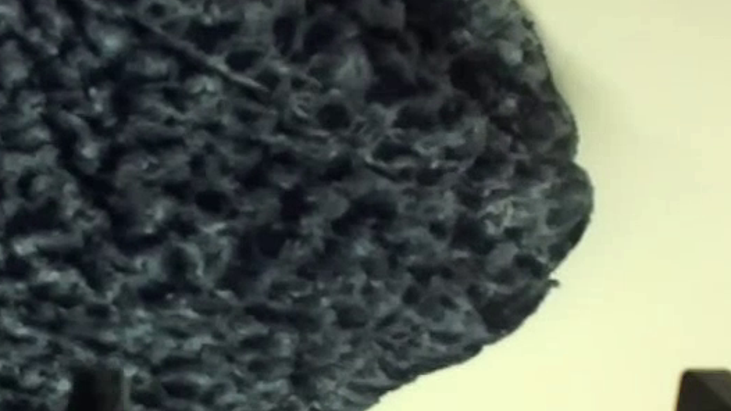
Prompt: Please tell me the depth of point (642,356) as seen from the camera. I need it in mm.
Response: Approximately 326 millimeters.

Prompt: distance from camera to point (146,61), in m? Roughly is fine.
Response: Close to 0.23 meters.

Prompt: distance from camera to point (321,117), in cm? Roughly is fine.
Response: That's 23 centimeters.

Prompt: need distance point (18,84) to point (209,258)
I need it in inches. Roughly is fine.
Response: Around 2 inches, point to point.

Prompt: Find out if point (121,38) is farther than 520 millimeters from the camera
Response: Nope.

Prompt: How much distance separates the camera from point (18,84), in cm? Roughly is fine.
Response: Roughly 23 centimeters from the viewpoint.

